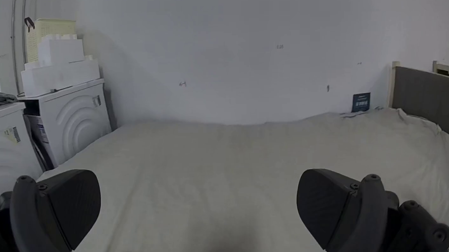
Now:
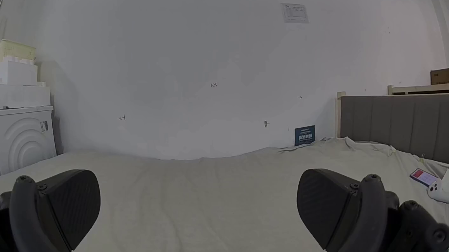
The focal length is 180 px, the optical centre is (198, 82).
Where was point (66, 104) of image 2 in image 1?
[117, 75]
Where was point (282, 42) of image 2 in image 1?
[344, 5]
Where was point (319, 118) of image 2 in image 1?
[375, 85]
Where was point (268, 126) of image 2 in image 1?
[330, 90]
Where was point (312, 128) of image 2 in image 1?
[368, 95]
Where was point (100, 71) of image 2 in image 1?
[154, 37]
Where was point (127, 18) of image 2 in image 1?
out of view
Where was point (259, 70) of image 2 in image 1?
[323, 32]
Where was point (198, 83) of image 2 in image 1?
[263, 45]
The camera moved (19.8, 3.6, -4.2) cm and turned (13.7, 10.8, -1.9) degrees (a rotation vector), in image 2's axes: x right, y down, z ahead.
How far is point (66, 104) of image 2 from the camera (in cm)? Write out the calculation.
Same point in image 1: (117, 75)
Lens distortion: too large to triangulate
Depth ≈ 119.0 cm
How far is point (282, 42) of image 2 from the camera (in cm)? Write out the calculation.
Same point in image 1: (344, 5)
Lens distortion: too large to triangulate
Depth ≈ 116.8 cm
